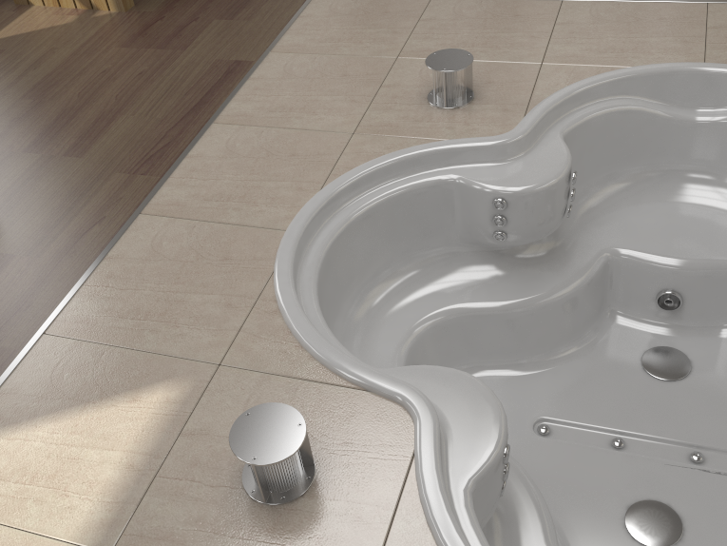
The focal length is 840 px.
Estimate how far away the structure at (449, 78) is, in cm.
267.0
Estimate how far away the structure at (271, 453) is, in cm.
164.9
